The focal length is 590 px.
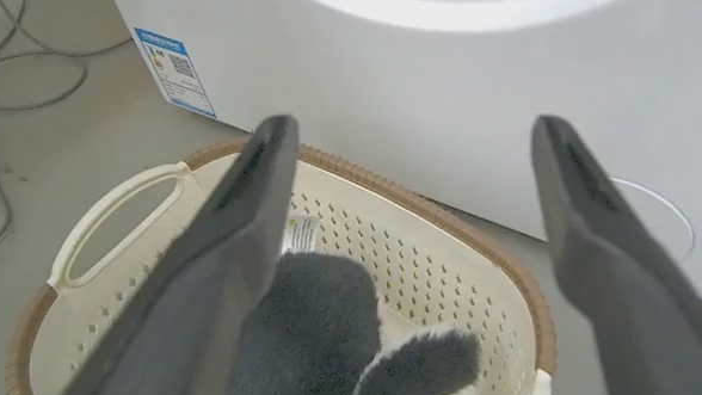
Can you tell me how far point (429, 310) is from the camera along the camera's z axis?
0.429 metres

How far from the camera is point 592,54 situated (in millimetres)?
334

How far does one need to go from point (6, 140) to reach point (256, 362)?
534 mm

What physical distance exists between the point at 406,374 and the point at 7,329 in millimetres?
391

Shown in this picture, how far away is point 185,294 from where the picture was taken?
80mm

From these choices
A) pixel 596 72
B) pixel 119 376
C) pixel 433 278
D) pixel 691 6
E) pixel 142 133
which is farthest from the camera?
pixel 142 133

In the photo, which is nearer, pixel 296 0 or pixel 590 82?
pixel 590 82

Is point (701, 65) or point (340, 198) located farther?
point (340, 198)

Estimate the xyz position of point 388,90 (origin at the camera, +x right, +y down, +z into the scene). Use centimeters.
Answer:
(3.0, -8.5, 45.7)

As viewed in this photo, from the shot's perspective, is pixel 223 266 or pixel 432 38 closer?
pixel 223 266

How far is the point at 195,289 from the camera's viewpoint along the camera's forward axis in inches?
3.20

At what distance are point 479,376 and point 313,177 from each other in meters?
0.180

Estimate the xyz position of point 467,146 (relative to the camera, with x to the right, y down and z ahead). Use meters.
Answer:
(0.093, -0.041, 0.462)

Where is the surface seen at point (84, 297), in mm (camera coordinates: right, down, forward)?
(-176, 65, 424)

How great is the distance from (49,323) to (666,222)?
418mm

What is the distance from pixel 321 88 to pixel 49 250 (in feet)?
1.093

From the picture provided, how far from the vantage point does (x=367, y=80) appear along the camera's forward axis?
0.462 m

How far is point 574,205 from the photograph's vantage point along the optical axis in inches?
3.39

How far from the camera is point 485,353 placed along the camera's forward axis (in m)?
0.397

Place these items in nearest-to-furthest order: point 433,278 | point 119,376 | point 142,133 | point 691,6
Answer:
1. point 119,376
2. point 691,6
3. point 433,278
4. point 142,133

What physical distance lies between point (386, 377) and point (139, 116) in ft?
1.604

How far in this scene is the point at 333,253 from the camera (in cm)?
47.0

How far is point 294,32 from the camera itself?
0.464m
